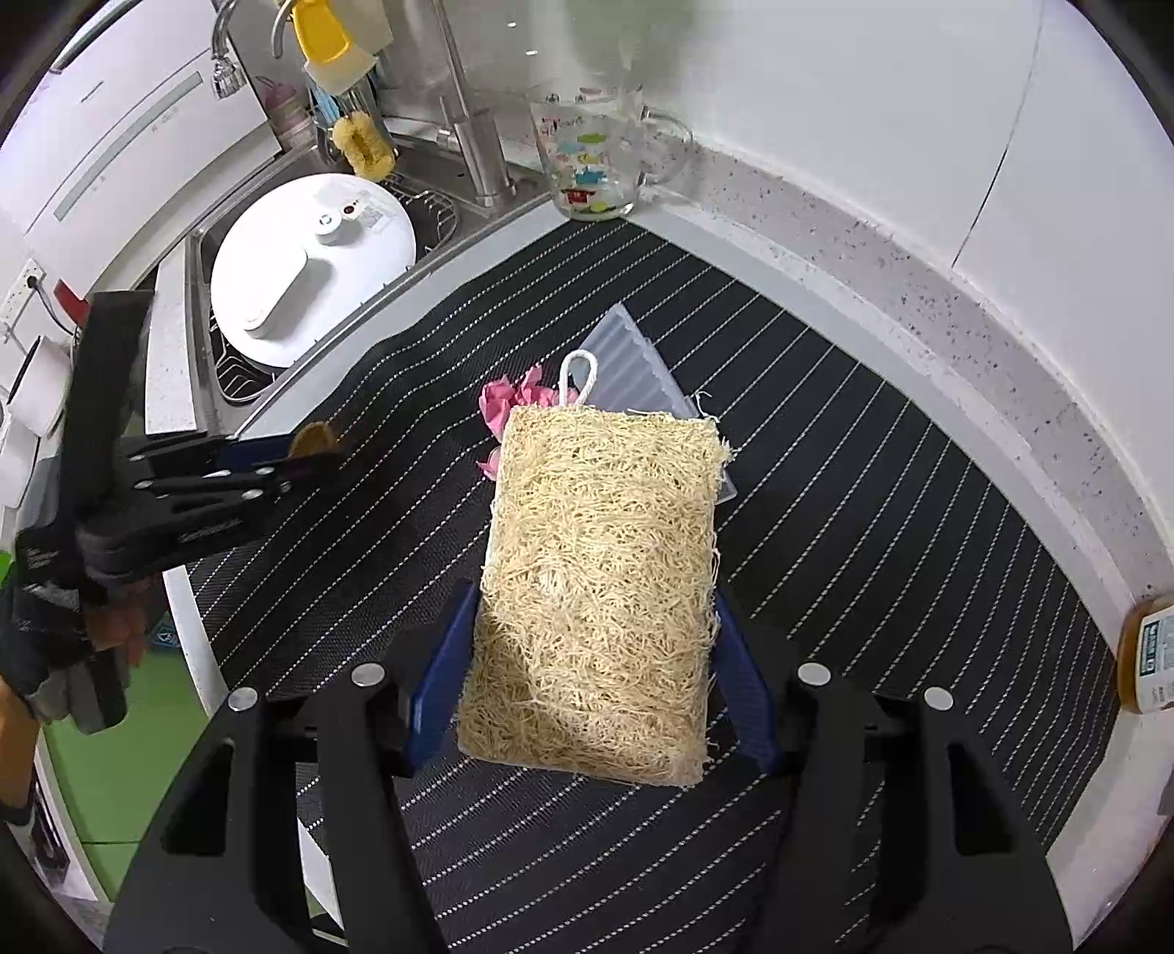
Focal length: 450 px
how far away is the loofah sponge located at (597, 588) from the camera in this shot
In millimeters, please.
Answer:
104 millimeters
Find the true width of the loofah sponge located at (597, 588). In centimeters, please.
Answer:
5.9 centimeters
